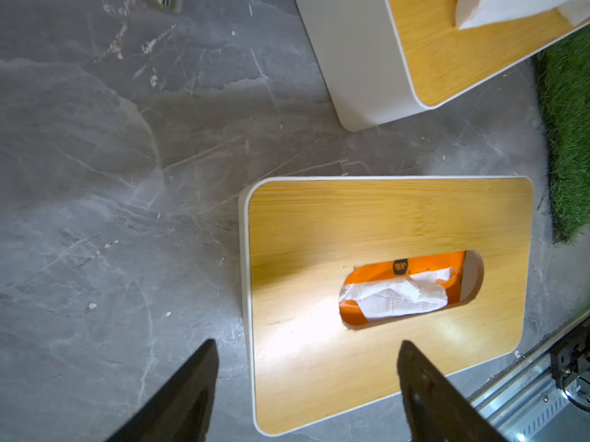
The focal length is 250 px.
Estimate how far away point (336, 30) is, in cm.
17.3
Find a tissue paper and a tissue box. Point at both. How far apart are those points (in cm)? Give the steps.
Tissue paper: at (397, 297), depth ≈ 14.8 cm
Tissue box: at (330, 229), depth ≈ 12.9 cm
Offset across the image ≈ 5.7 cm
Depth offset = 14.8 − 12.9 = 1.9 cm
Straight-line distance = √(offset across the image² + depth offset²) = √(5.7² + 1.9²) = 6.0 cm
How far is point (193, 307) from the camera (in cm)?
20.1
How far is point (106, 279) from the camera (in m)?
0.179
